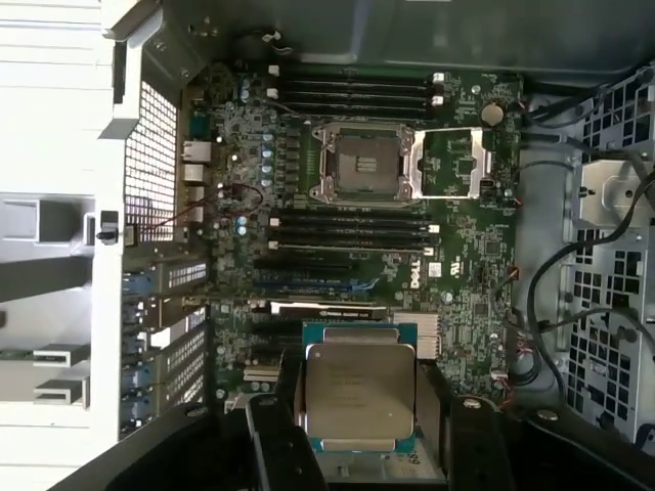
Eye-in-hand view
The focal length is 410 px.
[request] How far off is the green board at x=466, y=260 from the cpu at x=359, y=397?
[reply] 256mm
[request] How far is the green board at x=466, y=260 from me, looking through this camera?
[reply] 380mm
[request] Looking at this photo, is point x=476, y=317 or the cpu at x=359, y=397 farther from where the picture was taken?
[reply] point x=476, y=317
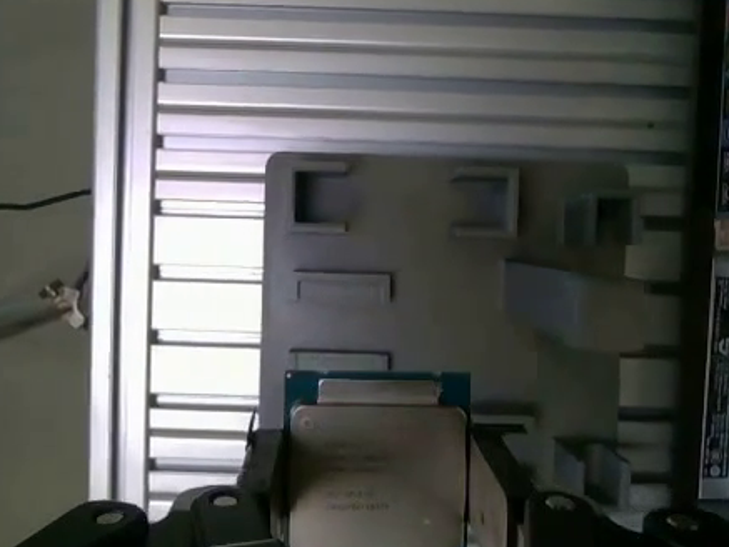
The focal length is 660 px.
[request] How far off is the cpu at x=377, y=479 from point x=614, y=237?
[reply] 273mm
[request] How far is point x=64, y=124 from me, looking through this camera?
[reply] 1200mm
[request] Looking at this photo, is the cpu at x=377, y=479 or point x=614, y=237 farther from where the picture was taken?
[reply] point x=614, y=237
